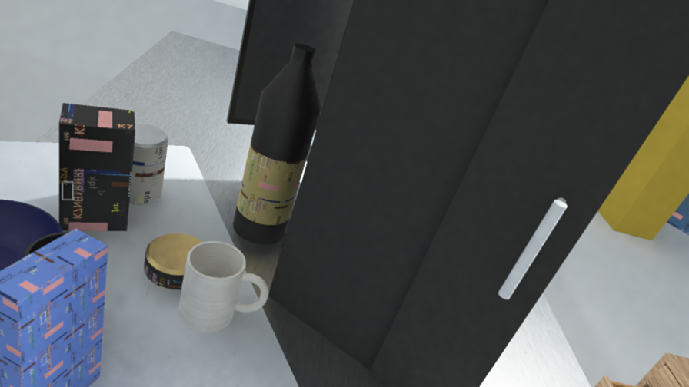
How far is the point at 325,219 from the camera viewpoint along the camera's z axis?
601mm

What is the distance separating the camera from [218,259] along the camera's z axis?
636 mm

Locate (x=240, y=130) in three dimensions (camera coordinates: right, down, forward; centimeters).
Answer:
(-23.2, -14.1, 110.2)

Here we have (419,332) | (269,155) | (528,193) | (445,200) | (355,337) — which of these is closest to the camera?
(528,193)

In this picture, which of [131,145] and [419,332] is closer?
[419,332]

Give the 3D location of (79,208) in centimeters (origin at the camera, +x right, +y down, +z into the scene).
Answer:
(-36.2, 2.0, 67.6)

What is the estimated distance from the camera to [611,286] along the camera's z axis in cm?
237.6

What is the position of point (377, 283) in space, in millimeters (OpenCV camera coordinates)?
(39, 108, 590)

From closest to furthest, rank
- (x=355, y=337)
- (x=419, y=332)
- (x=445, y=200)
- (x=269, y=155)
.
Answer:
(x=445, y=200), (x=419, y=332), (x=355, y=337), (x=269, y=155)

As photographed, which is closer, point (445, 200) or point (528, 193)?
point (528, 193)

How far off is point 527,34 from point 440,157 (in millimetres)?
139

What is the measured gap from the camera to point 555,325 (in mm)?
835

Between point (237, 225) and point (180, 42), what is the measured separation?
2.940 ft

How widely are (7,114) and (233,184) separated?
1.757 meters

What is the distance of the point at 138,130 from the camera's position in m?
0.753

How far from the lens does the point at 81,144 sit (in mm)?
626

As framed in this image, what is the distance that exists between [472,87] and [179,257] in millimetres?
434

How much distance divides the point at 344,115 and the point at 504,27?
0.617ft

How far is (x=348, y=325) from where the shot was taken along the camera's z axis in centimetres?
63.5

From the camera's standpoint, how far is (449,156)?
0.492m

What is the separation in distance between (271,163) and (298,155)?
4.2cm

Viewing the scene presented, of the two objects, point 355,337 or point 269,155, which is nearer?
point 355,337

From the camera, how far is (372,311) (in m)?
0.607
